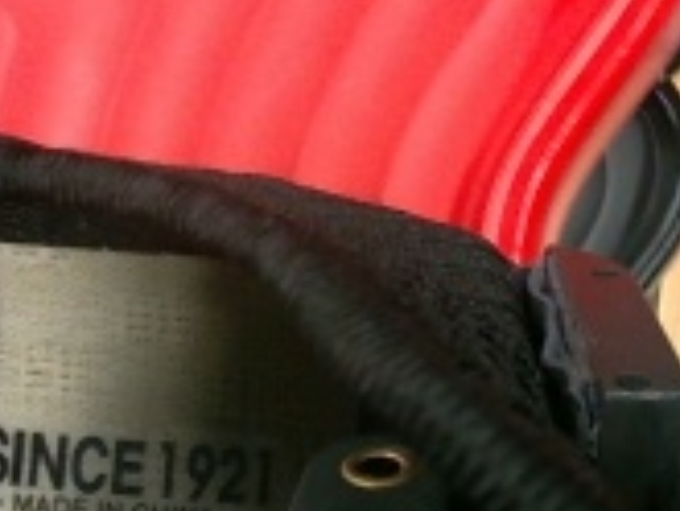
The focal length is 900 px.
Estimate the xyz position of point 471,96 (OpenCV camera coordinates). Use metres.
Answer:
(0.027, -0.032, 0.185)

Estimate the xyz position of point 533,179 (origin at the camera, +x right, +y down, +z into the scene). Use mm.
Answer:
(39, -15, 179)

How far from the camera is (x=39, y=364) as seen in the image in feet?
0.42

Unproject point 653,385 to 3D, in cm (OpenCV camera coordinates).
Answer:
(3.0, 1.2, 8.2)

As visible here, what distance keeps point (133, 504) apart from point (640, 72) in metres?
0.13

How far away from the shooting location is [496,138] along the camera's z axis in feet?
0.60

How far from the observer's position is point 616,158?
38.6 cm

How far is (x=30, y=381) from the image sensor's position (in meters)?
0.13

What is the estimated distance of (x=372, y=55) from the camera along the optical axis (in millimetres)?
184

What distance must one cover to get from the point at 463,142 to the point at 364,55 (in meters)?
0.03

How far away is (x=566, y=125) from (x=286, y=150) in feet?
0.18

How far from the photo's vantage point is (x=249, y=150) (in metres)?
0.18

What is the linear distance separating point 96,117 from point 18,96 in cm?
1.4

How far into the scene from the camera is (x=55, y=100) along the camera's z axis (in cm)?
17.6

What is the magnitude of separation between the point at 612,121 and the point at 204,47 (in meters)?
0.08

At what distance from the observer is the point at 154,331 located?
0.424 feet

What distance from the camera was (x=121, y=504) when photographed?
12.9 centimetres
